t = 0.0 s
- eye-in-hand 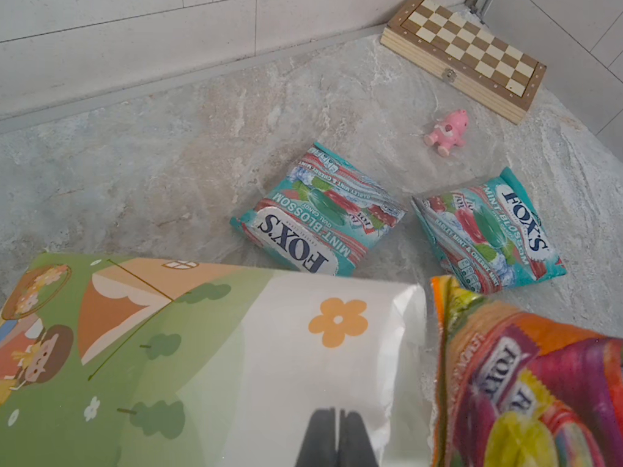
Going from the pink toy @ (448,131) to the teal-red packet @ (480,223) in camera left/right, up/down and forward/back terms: 1.5 cm to the right, 11.0 cm down and 7.7 cm back.
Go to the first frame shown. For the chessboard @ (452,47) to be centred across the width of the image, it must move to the left.
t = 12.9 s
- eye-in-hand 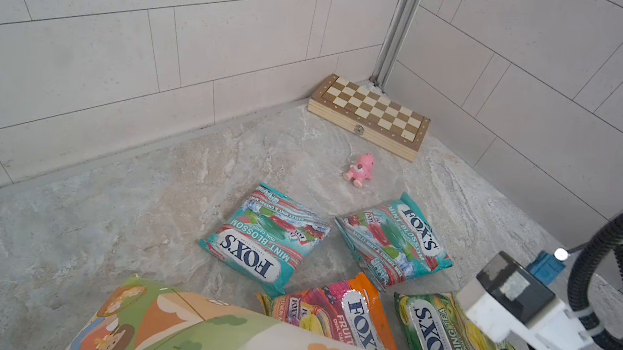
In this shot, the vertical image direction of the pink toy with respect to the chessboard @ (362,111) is down.
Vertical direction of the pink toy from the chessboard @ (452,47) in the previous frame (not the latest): down
